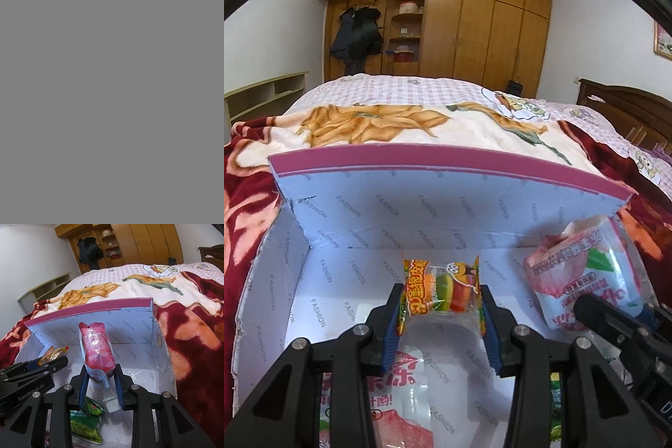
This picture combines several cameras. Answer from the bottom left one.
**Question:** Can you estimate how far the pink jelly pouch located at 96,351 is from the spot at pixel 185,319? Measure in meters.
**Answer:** Approximately 0.163 meters.

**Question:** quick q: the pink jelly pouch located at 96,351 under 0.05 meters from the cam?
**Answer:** No

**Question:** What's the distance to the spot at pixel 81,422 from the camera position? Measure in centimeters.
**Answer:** About 8.3 centimeters.

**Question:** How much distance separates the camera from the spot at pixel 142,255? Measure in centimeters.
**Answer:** The depth is 193.5 centimeters.

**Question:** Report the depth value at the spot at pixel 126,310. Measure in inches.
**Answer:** 5.4 inches or so.

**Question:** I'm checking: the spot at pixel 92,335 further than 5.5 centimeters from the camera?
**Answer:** Yes

